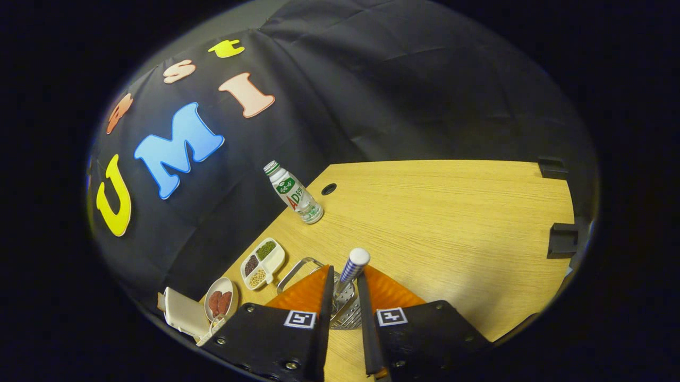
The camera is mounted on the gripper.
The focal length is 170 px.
Input: How far apart are the point at (244, 111) and the point at (455, 171) in real space, point to point, in meters? Just the number.
Output: 0.783
Input: What is the range offset of the point at (455, 171) behind the point at (396, 314), in meters? Just the number.
Output: 0.234
Input: Between the point at (487, 165) and the point at (244, 111), which is at greater depth?
Output: point at (244, 111)
Input: Estimate the camera's range to the point at (265, 85). I need it in meters. Just the number.
Output: 0.582
Input: For the log: distance between the point at (396, 314) and the point at (230, 138), in meters? Just the number.
Output: 0.752
Input: Looking at this photo, what's the depth of the point at (224, 176), in meters? Just the number.
Output: 0.540
Input: What's the distance to the point at (230, 138) from the camera position, in meters? Just the number.
Output: 0.539
Input: Distance between the point at (224, 176) and the point at (265, 85) please
I need it in meters. Just the number.
Output: 0.517
